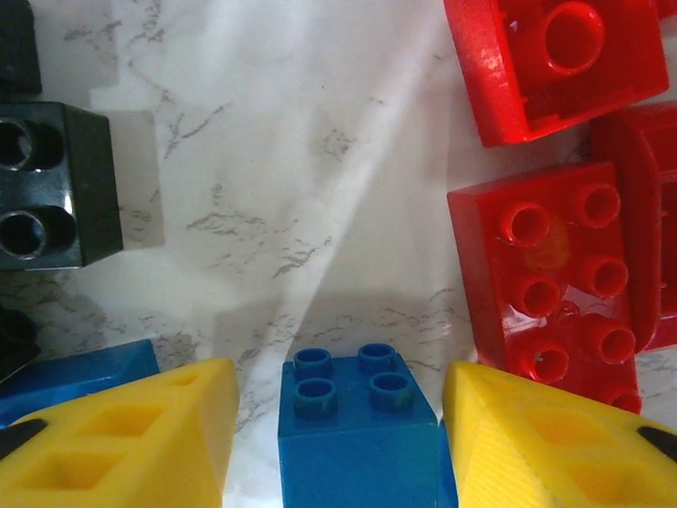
What two moves in the plane normal to the approach direction would put the TCP in line with the red lego at pixel (540,242)? Use cm.
=> Right by 4.2 cm, up by 3.1 cm
The small blue plastic brick at pixel (358,434) sideways from the fingers: how far? Use cm.
=> Right by 0.3 cm
How far forward is the red lego at pixel (540,242), measured from the fingertips along where the gripper points? Use cm.
=> Approx. 1.0 cm
